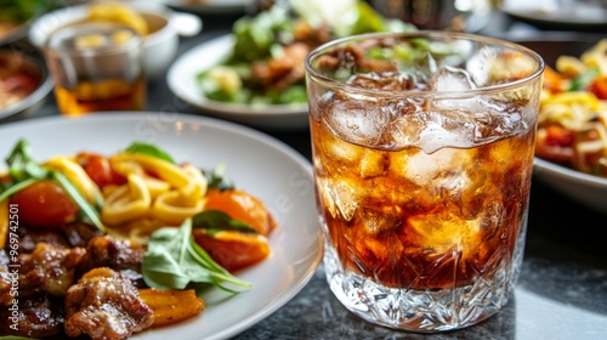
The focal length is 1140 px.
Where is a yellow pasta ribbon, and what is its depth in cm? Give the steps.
Location: (153, 168)
Opposite edges: (111, 157), (189, 180)
Span in pixels = √((189 - 111)² + (180 - 157)²) = 81 px
Real span ≈ 3.4 cm
Distance from the camera = focal length × real span / span in pixels = 1140 × 3.4 / 81 = 47.9 cm
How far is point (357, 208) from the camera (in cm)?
38.2
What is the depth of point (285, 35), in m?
0.674
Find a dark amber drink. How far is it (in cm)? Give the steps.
Location: (423, 173)
Opposite edges: (423, 34), (423, 330)
Span in pixels = 330 - 34 = 296 px
Real span ≈ 9.8 cm
Distance from the camera = focal length × real span / span in pixels = 1140 × 9.8 / 296 = 37.7 cm
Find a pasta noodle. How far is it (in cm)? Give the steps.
Location: (152, 193)
Opposite edges: (105, 202), (206, 183)
Span in pixels = √((206 - 105)² + (202 - 183)²) = 103 px
Real span ≈ 4.2 cm
Distance from the camera = focal length × real span / span in pixels = 1140 × 4.2 / 103 = 46.5 cm
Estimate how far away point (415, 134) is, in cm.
36.9
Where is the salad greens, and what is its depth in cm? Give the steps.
Location: (183, 262)
Opposite edges: (147, 245), (249, 287)
Span in pixels = √((249 - 147)² + (287 - 245)²) = 110 px
Real span ≈ 3.9 cm
Distance from the camera = focal length × real span / span in pixels = 1140 × 3.9 / 110 = 40.4 cm
